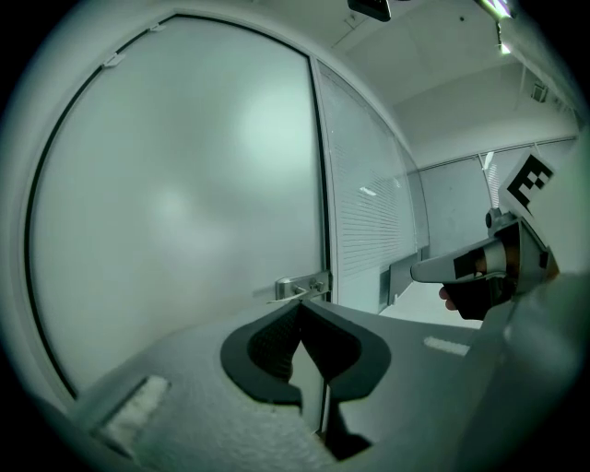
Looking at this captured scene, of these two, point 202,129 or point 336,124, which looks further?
point 336,124

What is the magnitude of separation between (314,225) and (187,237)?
34.3 centimetres

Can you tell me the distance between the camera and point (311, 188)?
43.9 centimetres

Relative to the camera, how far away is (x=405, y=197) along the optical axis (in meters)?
1.041

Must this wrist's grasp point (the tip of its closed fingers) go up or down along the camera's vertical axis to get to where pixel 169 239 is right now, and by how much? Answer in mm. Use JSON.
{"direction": "up", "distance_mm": 42}

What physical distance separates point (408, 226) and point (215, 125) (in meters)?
1.430

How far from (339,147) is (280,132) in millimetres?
290

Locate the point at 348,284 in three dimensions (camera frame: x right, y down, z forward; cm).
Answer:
(19.8, 19.5, 49.7)

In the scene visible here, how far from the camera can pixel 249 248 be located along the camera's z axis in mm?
319

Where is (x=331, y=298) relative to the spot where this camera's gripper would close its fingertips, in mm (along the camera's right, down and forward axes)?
(107, 158, 312)

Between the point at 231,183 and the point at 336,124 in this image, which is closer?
the point at 231,183

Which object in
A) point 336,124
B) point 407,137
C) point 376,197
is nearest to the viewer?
point 336,124

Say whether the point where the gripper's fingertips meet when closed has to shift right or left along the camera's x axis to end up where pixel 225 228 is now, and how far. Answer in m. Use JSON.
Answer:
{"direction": "left", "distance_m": 0.166}

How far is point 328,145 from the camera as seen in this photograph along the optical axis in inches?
18.55

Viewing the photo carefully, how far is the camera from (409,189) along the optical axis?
3.900ft

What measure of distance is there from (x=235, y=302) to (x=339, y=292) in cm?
32.2

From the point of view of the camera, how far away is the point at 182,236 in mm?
240

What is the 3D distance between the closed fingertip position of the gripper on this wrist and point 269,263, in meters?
0.248

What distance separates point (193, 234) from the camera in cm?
25.2

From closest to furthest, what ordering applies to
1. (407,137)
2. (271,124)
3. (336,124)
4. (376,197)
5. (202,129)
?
(202,129), (271,124), (336,124), (376,197), (407,137)

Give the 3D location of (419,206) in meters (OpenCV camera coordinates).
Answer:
(1.594, -0.343, 1.430)

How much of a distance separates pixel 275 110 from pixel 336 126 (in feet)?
1.070

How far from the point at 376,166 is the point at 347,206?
485mm

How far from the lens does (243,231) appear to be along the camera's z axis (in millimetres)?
314

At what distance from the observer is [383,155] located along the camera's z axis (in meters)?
0.857

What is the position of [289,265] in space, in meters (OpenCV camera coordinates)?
(-0.017, 0.087, 0.377)

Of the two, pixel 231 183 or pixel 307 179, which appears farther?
pixel 307 179
